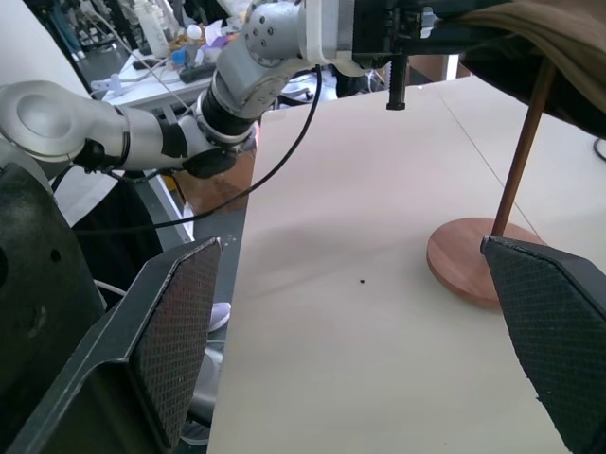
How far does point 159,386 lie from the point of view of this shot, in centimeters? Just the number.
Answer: 6.4
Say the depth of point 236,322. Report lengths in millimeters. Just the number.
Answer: 447
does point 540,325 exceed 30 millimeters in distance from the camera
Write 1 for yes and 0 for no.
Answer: 1
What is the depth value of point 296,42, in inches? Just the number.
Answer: 12.1
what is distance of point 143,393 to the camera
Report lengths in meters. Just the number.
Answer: 0.060
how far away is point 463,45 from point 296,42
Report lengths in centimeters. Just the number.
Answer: 12.9
